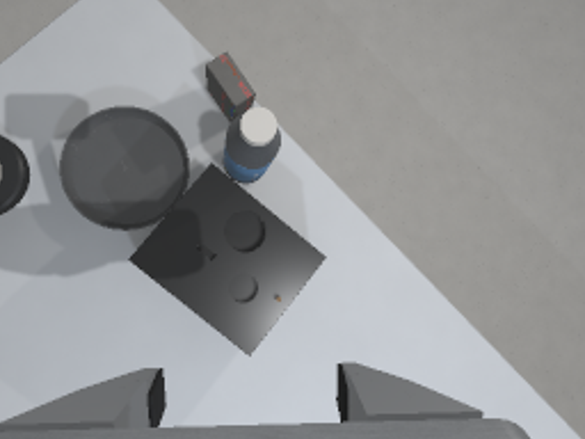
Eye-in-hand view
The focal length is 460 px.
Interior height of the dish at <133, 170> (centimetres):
1.6
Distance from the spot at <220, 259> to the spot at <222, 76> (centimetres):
18.1
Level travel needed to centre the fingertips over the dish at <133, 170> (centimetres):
17.2
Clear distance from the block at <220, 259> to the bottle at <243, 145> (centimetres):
1.2
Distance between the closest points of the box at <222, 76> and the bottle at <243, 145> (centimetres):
1.8
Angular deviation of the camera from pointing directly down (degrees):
11
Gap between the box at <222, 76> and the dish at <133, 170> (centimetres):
5.7
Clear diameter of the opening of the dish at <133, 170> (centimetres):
12.8
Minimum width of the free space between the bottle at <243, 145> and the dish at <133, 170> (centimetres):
3.6
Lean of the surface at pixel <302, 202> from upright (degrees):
90
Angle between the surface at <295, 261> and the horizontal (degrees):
0
